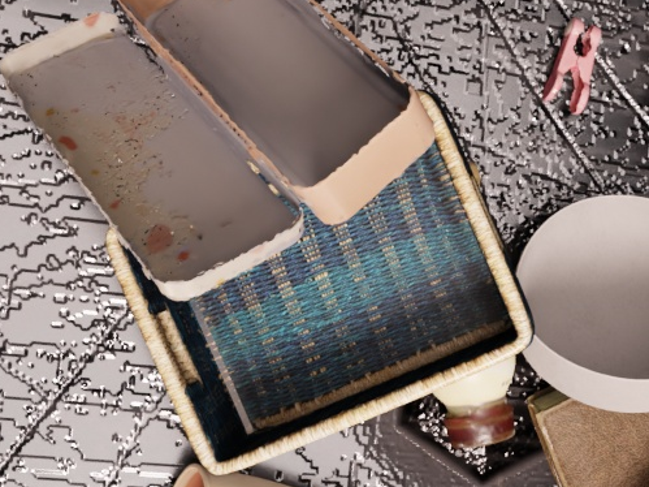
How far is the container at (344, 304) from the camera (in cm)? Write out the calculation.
Endpoints: (154, 361), (490, 212)
Physical size ≈ 19.5 cm
Size in the image = √((490 - 154)² + (361 - 212)²) = 368 px
Focal length ≈ 1190 px
Distance from the camera = focal length · physical size / size in the image = 1190 · 19.5 / 368 = 63.1 cm
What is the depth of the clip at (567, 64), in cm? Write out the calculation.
Endpoints: (599, 27), (568, 111)
Physical size ≈ 5.5 cm
Size in the image = √((599 - 568)² + (111 - 27)²) = 90 px
Distance from the camera = focal length · physical size / size in the image = 1190 · 5.5 / 90 = 72.7 cm
